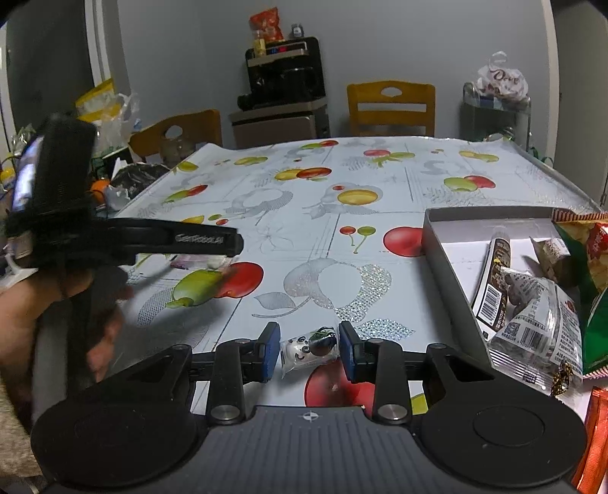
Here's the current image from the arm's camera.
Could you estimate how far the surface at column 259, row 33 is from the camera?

About 1.133 m.

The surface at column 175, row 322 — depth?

About 0.220 m.

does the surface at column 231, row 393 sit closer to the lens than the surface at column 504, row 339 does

yes

